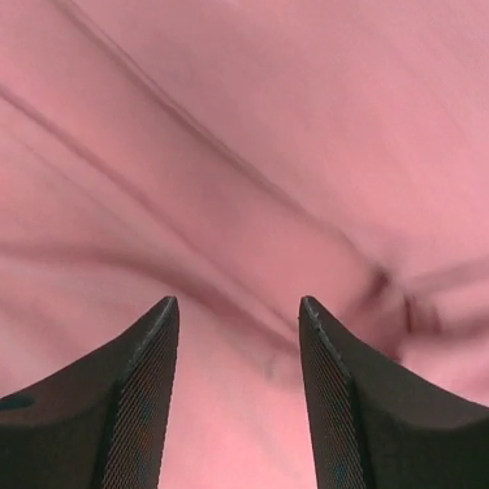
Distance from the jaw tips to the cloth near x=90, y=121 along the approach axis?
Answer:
6.7 centimetres.
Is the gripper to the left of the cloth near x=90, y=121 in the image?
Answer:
No.
